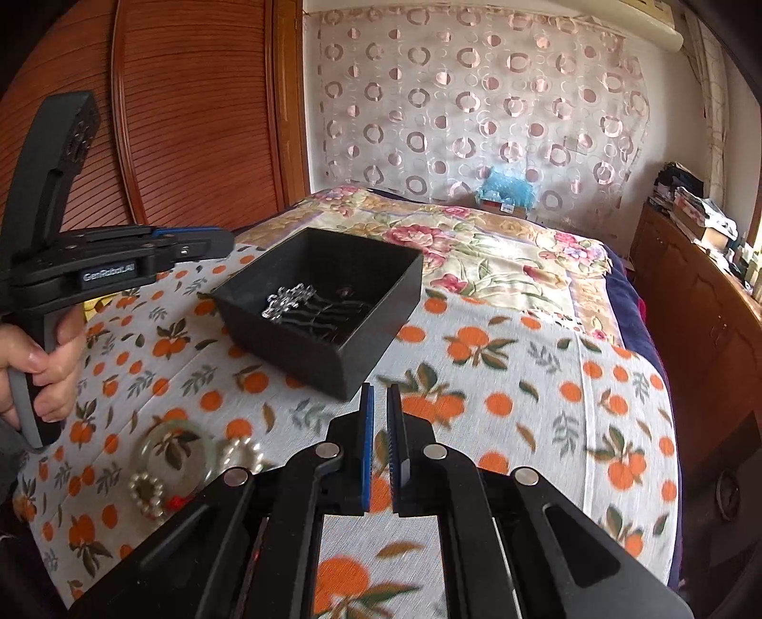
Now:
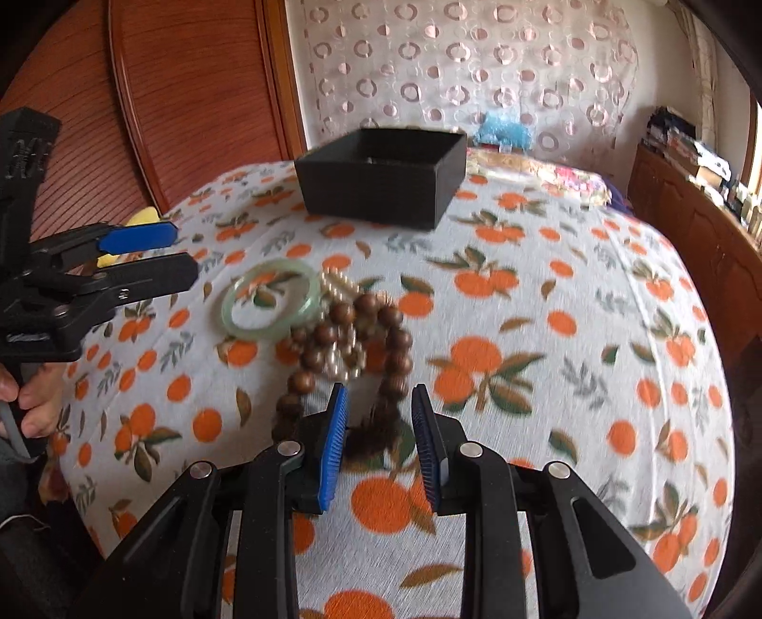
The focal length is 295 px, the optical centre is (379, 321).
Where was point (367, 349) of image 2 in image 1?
hidden
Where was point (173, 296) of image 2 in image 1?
[109, 413]
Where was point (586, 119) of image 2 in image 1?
[593, 178]
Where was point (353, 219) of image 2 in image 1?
[272, 366]
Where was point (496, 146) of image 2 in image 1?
[498, 204]
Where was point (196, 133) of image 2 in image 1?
[189, 173]
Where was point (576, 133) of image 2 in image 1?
[582, 192]
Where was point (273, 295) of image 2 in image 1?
[180, 454]
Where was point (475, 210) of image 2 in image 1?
[413, 364]
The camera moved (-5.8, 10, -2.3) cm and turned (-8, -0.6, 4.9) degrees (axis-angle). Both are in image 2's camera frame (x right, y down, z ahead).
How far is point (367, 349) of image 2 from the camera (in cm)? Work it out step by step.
Match in image 1: hidden, so can't triangulate
Estimated depth ≈ 15.5 cm
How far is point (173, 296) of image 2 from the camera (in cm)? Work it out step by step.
Match in image 1: (109, 413)
Lens distortion: too large to triangulate
Estimated depth ≈ 20.7 cm
